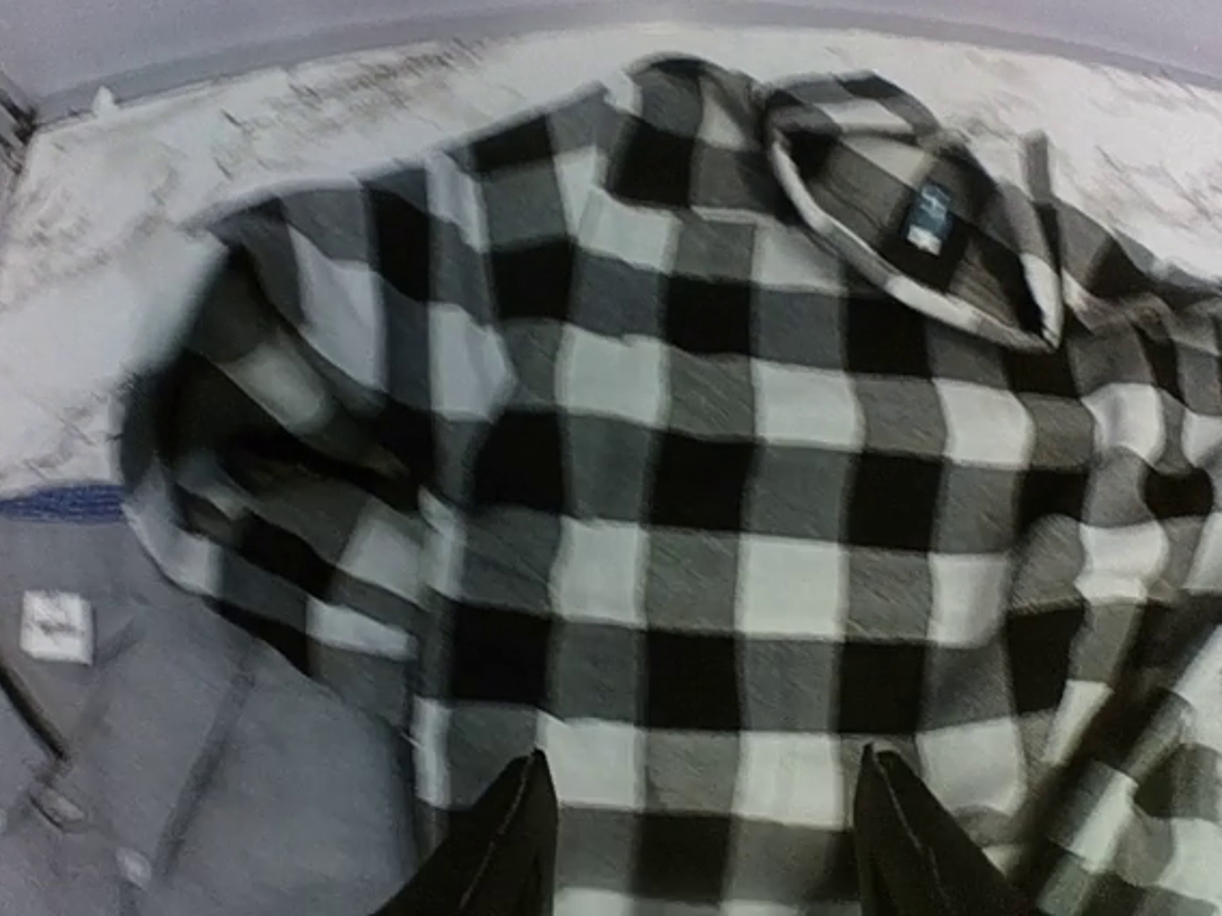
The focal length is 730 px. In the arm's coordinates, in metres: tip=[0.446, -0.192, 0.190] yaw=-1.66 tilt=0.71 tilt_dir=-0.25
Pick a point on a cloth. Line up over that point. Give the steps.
Cloth: pixel (692, 440)
Where the gripper would land: (645, 678)
Offset right in the image ≈ 0.018 m
Offset up in the image ≈ 0.089 m
Image right, in the arm's axes = (cos(yaw), sin(yaw)) = (cos(-1.66), sin(-1.66)) = (-0.089, -0.996)
Image up, in the arm's axes = (-sin(yaw), cos(yaw)) = (0.996, -0.089)
Move = offset right × image right + offset up × image up = 0.018 × (-0.089, -0.996) + 0.089 × (0.996, -0.089) = (0.087, -0.026) m
Target = tip + move = (0.446, -0.192) + (0.087, -0.026) = (0.533, -0.218) m
Distance to move = √(0.087² + (-0.026)²) = 0.091 m
Lined up already (within 0.02 m)? 0.091 ≥ 0.02, so no
